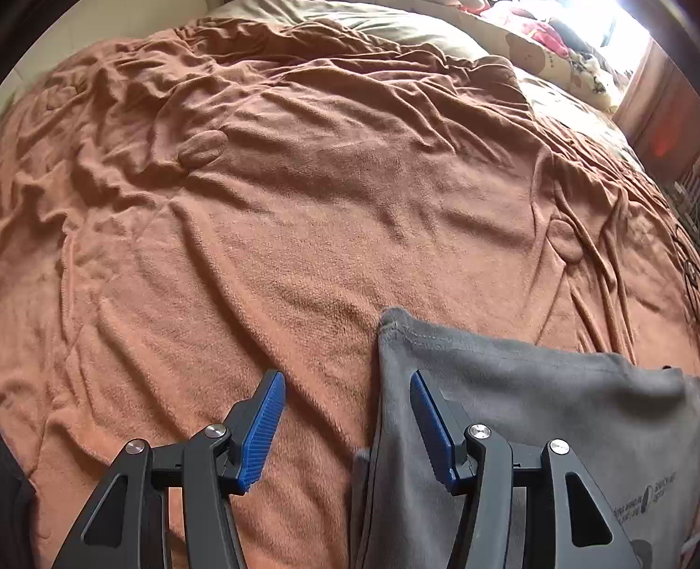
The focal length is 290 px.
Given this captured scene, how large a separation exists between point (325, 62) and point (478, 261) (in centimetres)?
38.3

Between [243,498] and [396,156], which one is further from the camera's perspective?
[396,156]

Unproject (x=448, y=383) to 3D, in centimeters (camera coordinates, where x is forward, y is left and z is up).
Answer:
(15.2, -5.8, -5.7)

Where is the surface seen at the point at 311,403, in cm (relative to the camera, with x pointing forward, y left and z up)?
(13.5, 1.9, -6.0)

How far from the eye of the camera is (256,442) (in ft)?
0.24

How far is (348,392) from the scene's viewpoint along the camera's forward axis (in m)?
0.15

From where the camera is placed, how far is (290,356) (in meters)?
0.15

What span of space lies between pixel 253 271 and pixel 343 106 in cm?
21.5

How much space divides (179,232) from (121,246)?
0.06m

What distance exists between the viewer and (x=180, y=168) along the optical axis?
22.9 cm

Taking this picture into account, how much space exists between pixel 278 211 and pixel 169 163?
14.2 cm

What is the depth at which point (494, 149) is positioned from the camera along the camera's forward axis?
275mm

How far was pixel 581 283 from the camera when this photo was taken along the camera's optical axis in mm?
216

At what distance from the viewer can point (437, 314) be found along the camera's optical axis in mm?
183

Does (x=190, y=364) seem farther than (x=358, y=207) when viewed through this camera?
No

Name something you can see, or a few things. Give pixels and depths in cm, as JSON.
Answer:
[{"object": "small grey garment", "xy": [551, 396], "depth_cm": 14.3}, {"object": "brown blanket", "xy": [296, 210], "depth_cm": 21.9}]

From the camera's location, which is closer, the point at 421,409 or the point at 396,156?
the point at 421,409

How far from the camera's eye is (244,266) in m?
0.18
